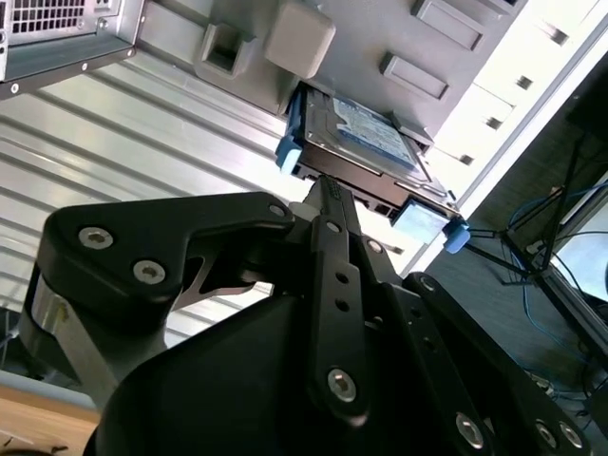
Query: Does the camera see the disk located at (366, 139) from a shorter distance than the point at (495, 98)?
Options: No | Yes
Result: Yes
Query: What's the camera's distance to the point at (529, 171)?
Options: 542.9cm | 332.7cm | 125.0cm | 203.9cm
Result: 125.0cm
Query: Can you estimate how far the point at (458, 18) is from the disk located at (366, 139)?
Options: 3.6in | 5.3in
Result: 5.3in
